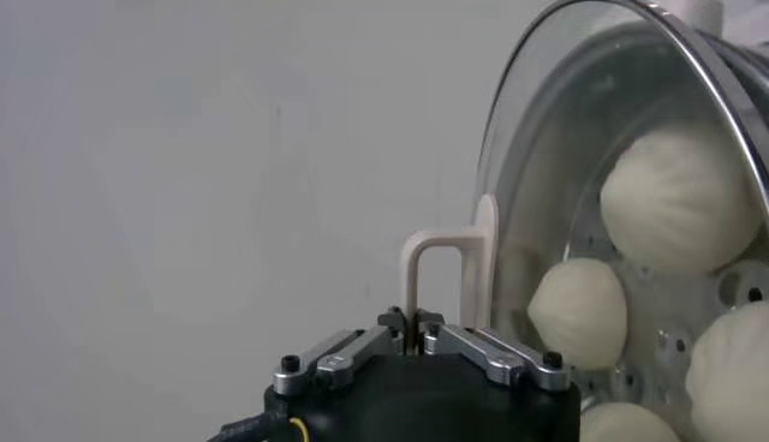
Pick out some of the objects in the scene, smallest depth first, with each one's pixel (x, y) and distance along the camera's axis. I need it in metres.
white steamed bun: [727, 377]; 0.140 m
white steamed bun: [679, 199]; 0.187 m
white steamed bun: [578, 309]; 0.264 m

